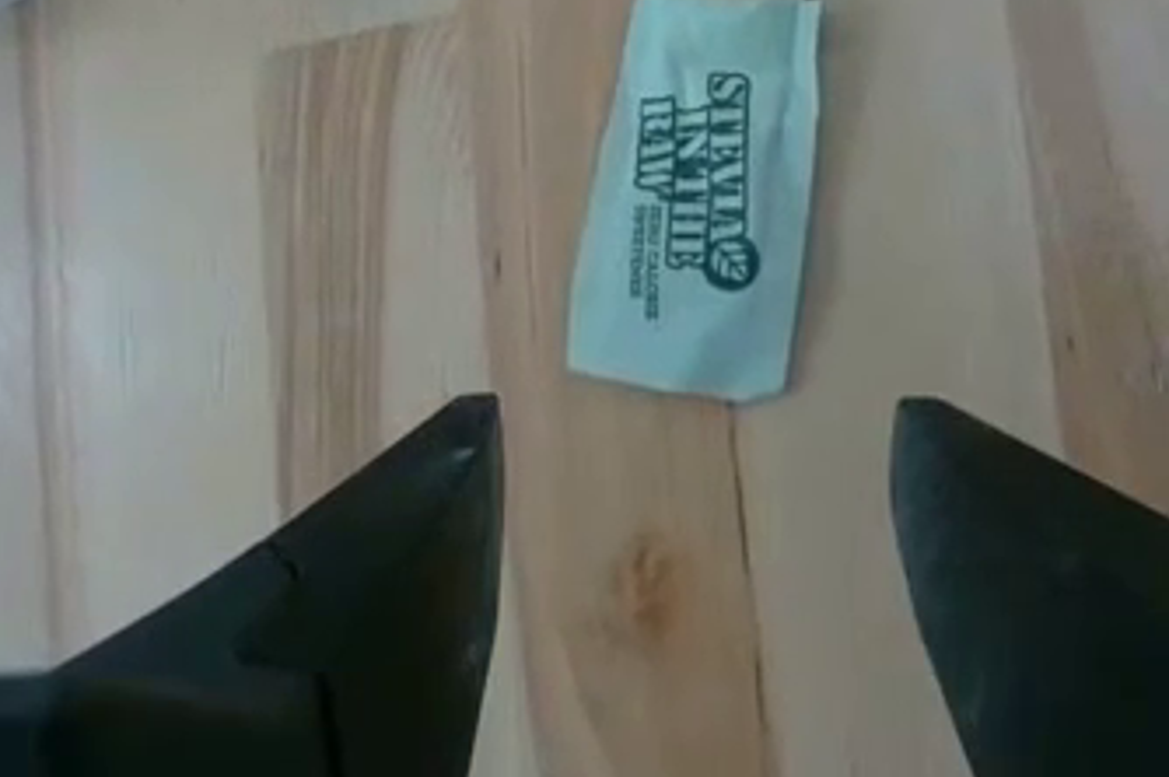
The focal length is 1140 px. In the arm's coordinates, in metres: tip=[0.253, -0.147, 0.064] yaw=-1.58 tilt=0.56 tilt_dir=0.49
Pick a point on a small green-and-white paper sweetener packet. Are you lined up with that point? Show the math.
Small green-and-white paper sweetener packet: pixel (694, 239)
Going straight down, the gripper lands at: (792, 432)
Offset right in the image ~ -0.013 m
Offset up in the image ~ 0.029 m
Image right, in the arm's axes = (cos(yaw), sin(yaw)) = (cos(-1.58), sin(-1.58)) = (-0.009, -1.000)
Image up, in the arm's axes = (-sin(yaw), cos(yaw)) = (1.000, -0.009)
Move = offset right * image right + offset up * image up = -0.013 * (-0.009, -1.000) + 0.029 * (1.000, -0.009) = (0.029, 0.013) m
New position = tip + move = (0.253, -0.147) + (0.029, 0.013) = (0.282, -0.134) m
Distance to move = sqrt(0.029**2 + 0.013**2) = 0.032 m
Lined up (within 0.02 m)? 0.032 >= 0.02, so no
